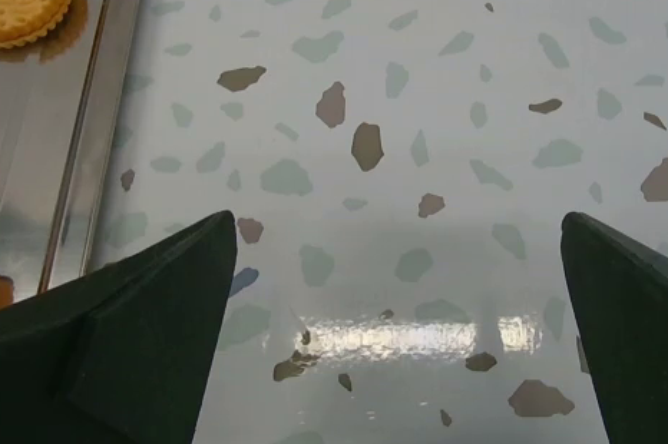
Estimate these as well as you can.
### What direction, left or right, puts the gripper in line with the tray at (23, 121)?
left

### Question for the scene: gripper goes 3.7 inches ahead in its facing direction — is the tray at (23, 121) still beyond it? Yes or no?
no

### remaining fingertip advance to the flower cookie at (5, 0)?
4.4 inches

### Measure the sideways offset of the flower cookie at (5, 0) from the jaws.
left: 6.3 inches

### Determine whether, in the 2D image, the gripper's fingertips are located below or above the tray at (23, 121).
below

